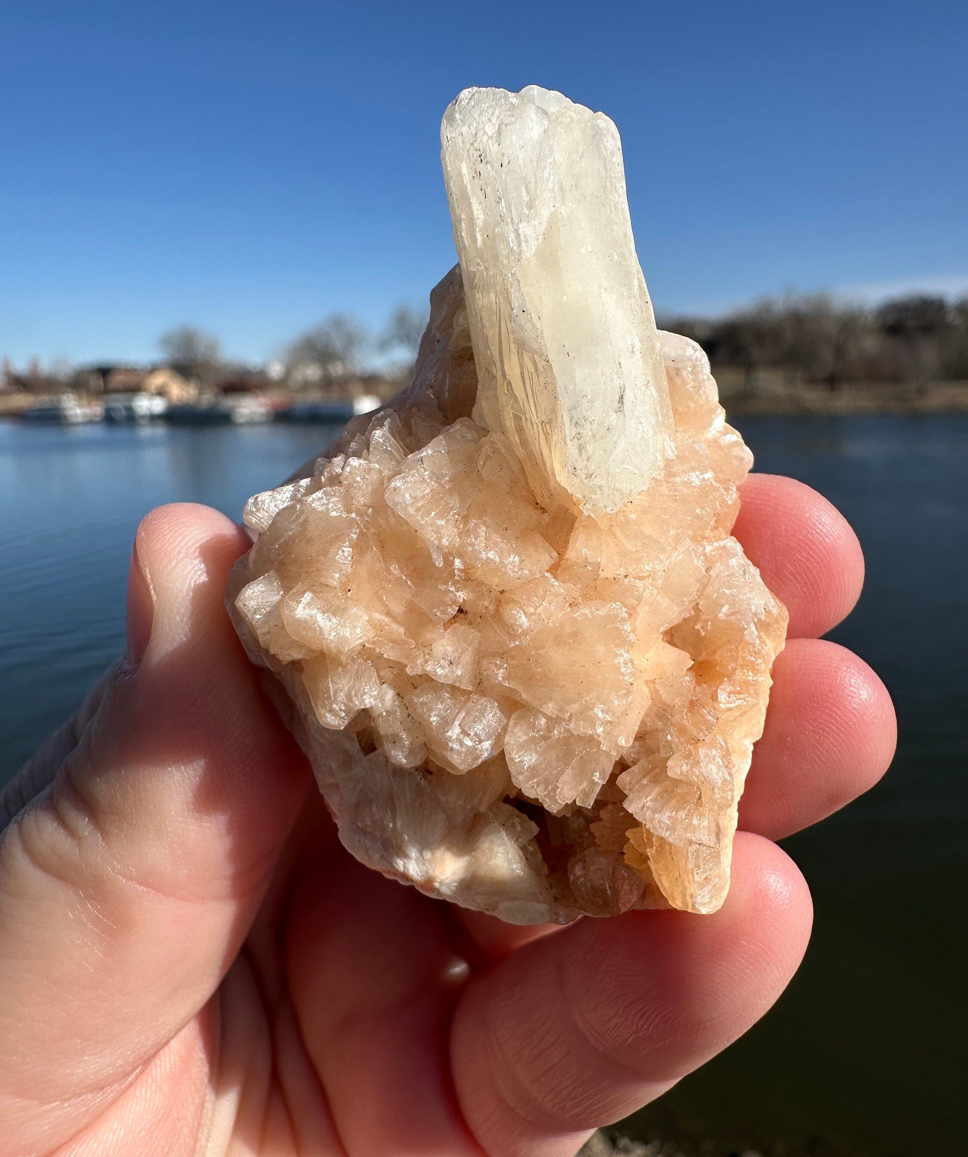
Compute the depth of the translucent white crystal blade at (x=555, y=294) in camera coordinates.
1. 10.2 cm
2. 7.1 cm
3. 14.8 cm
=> 1
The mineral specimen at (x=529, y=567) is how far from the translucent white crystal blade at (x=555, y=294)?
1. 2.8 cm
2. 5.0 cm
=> 1
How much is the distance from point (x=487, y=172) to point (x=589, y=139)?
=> 1.1 cm.
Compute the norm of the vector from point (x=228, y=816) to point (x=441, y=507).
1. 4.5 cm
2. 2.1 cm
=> 1
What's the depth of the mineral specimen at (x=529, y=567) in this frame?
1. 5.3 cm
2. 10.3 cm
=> 2
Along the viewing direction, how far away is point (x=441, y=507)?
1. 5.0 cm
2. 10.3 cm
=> 2
